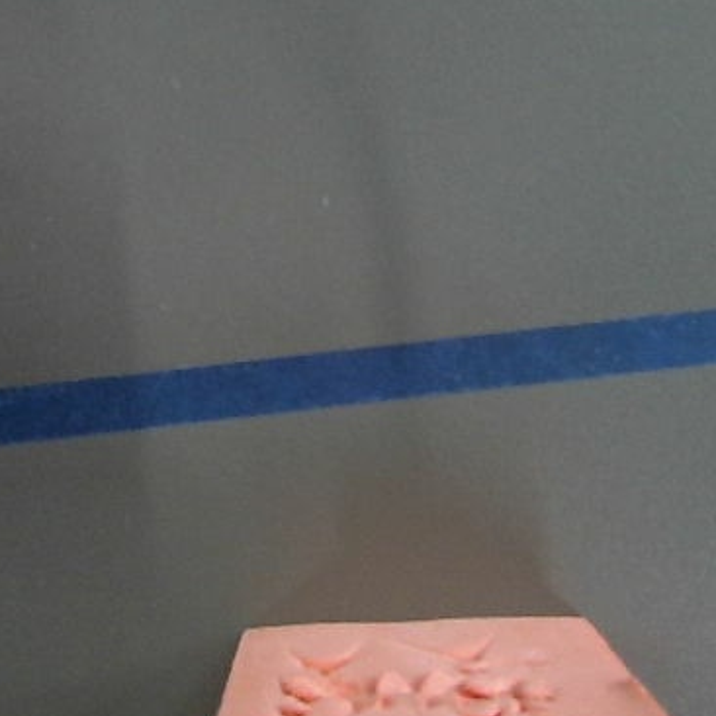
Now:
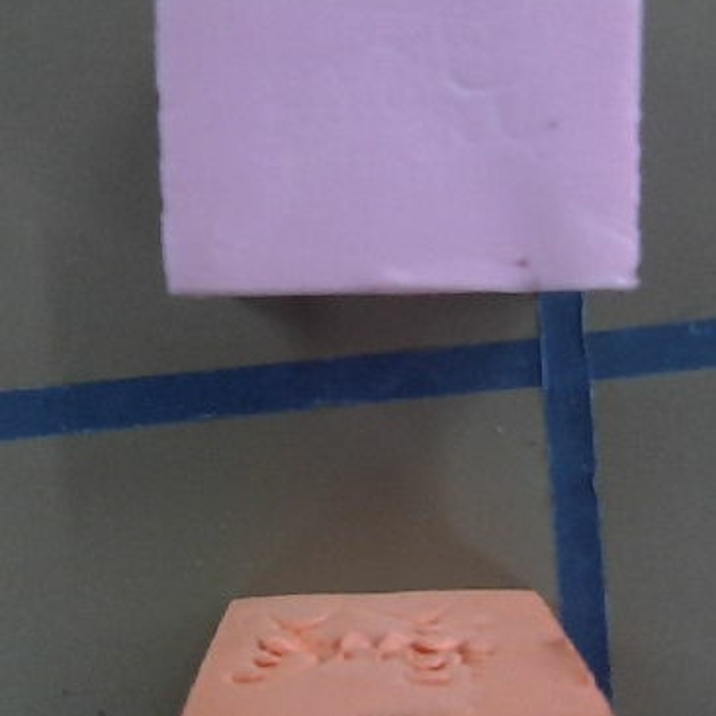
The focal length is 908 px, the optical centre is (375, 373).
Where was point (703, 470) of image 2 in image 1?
[14, 561]
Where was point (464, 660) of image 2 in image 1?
moved
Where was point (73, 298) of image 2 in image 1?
out of view
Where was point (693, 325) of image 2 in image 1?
out of view
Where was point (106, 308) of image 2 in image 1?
out of view
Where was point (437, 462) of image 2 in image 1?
out of view
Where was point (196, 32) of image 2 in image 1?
out of view
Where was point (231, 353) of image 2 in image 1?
out of view
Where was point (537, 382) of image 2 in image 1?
out of view
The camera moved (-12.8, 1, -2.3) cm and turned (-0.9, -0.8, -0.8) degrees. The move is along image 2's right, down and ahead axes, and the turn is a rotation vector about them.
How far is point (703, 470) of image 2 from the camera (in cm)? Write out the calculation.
In image 1: (14, 561)
Lens distortion: small
With the camera's turn undone = (14, 561) rotated by (0.9, 0.8, 0.8) degrees = (27, 540)
Shift in x = 27 − 703 = -676 px
Pixels from centre = 27 − 375 = -348 px
Depth = (focal length × move right − pixels from centre × move ahead) / shift = (908 × (-12.8) − (-348) × (-2.3)) / (-676) = (-11622.4 − 800.4) / (-676) = -12422.8 / (-676) = 18.4 cm
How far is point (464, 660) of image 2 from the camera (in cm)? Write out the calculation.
In image 1: it moved, so can't triangulate
Estimated depth ≈ 14.6 cm
